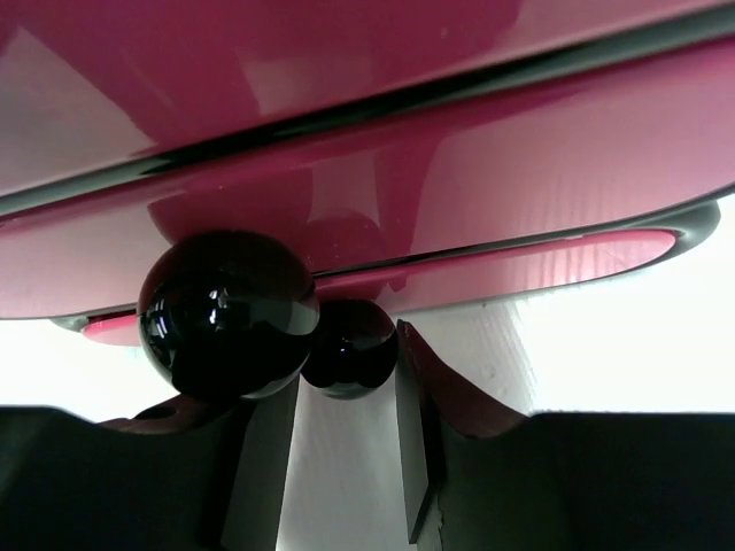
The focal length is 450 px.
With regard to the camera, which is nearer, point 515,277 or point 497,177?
point 497,177

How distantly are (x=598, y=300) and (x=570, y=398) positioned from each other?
33 millimetres

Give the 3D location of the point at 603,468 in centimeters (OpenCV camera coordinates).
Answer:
(1.7, 1.3, 3.1)

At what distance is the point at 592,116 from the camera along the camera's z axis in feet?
0.20

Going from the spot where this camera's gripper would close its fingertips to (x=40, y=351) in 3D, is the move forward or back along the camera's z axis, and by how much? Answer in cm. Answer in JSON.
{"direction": "forward", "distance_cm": 6.1}

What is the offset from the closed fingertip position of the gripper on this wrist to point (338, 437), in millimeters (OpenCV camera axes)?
(-4, 39, 12)

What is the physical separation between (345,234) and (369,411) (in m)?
0.09

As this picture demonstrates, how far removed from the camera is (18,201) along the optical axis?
71 millimetres

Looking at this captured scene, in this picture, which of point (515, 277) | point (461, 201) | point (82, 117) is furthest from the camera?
point (515, 277)

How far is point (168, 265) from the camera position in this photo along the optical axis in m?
0.07

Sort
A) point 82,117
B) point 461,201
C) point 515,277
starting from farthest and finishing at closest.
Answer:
point 515,277 → point 461,201 → point 82,117

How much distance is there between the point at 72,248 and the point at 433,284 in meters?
0.08

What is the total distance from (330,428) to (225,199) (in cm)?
11.4

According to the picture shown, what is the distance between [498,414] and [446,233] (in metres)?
0.04

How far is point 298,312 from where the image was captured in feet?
0.26

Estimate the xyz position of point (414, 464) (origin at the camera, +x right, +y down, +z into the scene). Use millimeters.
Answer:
(9, 36, 89)

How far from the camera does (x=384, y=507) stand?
5.98 inches

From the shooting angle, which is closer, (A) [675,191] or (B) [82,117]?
(B) [82,117]

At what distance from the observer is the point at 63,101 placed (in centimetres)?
5.2

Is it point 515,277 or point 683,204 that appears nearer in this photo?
point 683,204

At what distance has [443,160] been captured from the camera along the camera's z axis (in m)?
0.07

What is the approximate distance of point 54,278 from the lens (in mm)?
94

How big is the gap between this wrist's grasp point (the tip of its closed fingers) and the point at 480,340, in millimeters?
45

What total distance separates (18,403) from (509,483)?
0.24m

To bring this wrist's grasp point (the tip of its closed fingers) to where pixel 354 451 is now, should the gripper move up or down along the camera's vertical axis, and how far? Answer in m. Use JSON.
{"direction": "down", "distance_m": 0.043}

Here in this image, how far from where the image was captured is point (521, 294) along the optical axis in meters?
0.15

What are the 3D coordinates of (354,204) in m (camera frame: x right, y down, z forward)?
(-0.002, -0.013, 0.076)
